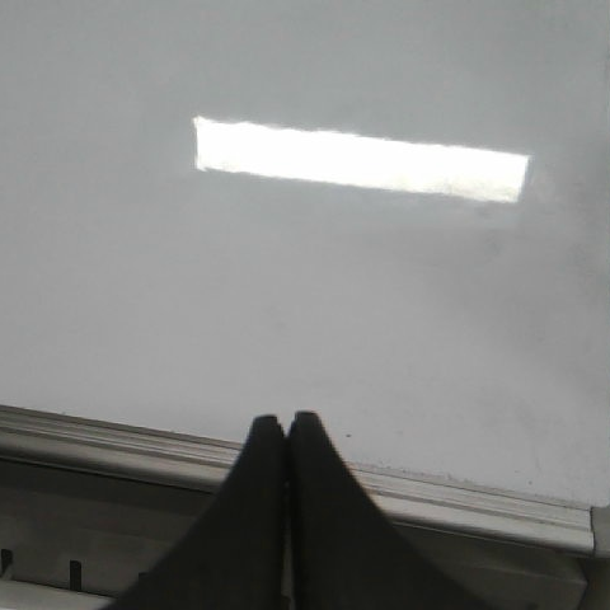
- finger-to-whiteboard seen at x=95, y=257 gap: 212mm
